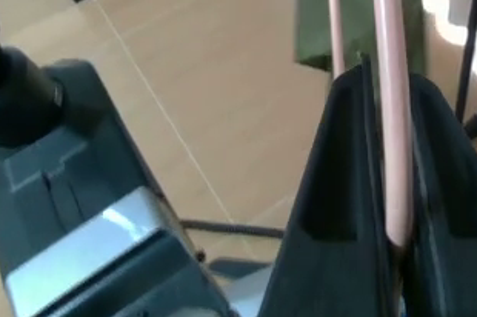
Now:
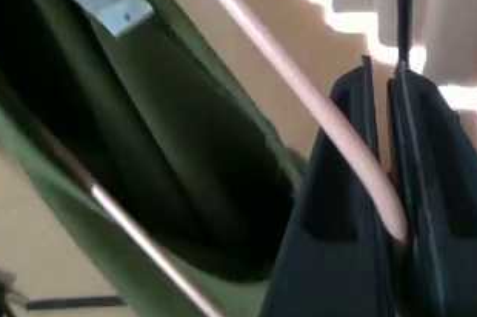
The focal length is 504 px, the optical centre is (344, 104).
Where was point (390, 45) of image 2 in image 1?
[459, 24]
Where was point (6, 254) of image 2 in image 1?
hidden
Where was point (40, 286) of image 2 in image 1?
hidden
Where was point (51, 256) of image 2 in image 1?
hidden
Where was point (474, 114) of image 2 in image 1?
out of view
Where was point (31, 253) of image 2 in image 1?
hidden
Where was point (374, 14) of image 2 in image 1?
out of view
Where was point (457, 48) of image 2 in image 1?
out of view
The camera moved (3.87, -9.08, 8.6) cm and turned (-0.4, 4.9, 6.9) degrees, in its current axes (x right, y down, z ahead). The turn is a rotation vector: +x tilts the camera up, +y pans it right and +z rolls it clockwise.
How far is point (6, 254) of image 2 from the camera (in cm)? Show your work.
Match in image 1: hidden, so can't triangulate
Depth ≈ 116.2 cm
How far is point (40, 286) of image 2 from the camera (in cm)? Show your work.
Match in image 1: hidden, so can't triangulate
Depth ≈ 110.8 cm
